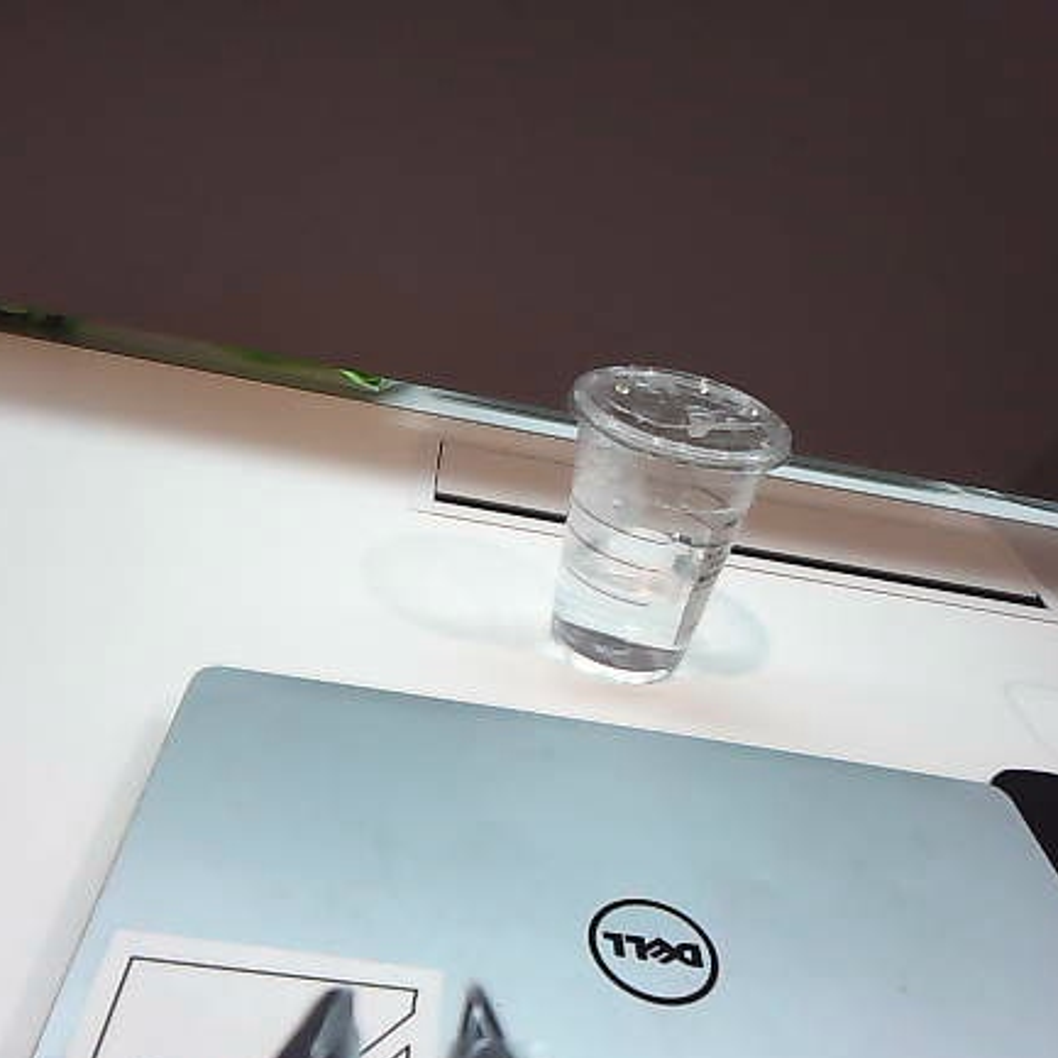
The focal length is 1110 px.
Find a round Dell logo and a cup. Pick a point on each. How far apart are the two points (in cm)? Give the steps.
Round Dell logo: at (651, 946), depth: about 33.6 cm
Cup: at (678, 445), depth: about 44.1 cm
Difference across the image: about 16.7 cm
Depth difference = 44.1 - 33.6 = 10.5 cm
Distance = sqrt(difference across the image^2 + depth difference^2) = sqrt(16.7^2 + 10.5^2) = 19.7 cm
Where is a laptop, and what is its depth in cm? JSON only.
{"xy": [758, 959], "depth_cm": 34.1}
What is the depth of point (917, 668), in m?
0.57
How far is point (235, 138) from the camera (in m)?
0.65
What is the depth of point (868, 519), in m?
0.73
